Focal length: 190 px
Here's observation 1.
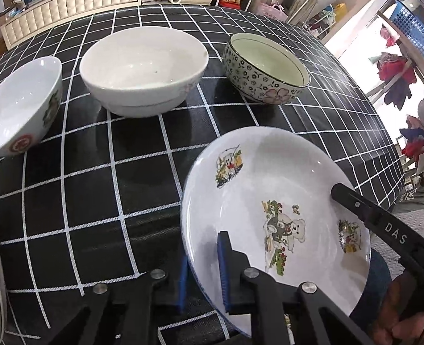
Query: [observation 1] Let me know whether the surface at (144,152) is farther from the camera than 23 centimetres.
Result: No.
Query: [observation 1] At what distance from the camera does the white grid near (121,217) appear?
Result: 13.1 centimetres.
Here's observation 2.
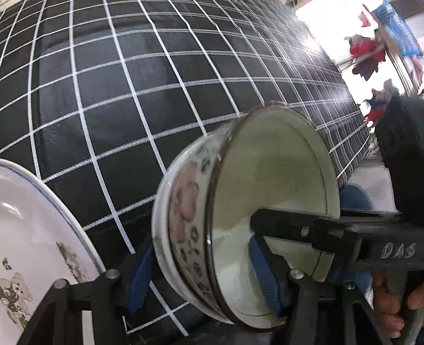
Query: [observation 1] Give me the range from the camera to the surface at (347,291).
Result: 11.0 centimetres.
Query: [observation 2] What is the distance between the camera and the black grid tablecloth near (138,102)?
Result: 15.2 centimetres.
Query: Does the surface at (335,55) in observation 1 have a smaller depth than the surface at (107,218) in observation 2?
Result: No.
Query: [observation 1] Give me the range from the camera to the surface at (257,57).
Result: 21.6 centimetres.
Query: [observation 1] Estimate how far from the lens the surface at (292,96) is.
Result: 18.2 centimetres.
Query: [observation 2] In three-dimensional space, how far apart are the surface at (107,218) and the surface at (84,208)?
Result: 2.0 centimetres.
